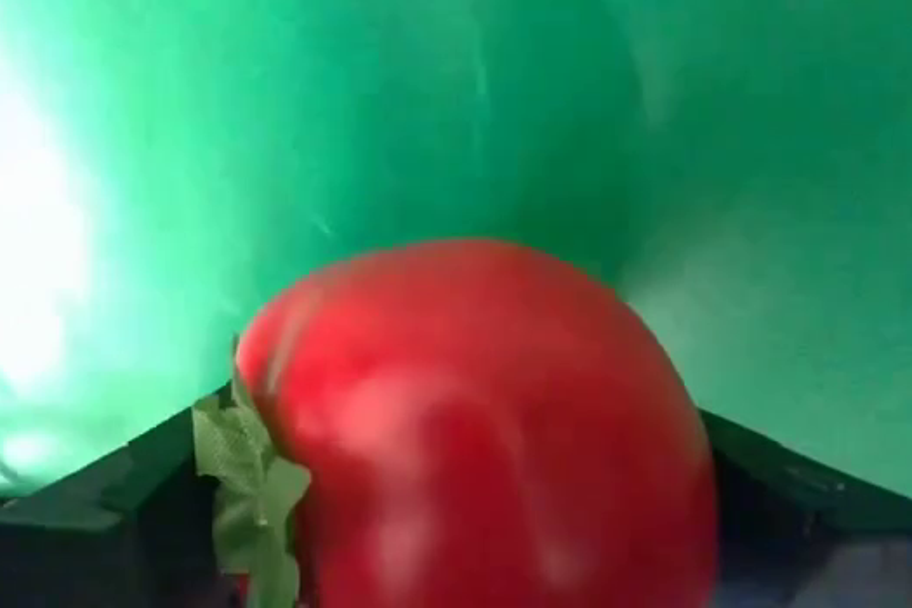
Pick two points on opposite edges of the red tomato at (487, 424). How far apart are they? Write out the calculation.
True size ~ 5.5 cm
Edges: (270, 424), (700, 424)
Apparent size = 700 - 270 = 430 px
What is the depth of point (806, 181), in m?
0.097
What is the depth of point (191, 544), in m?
0.073
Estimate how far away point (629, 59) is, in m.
0.092
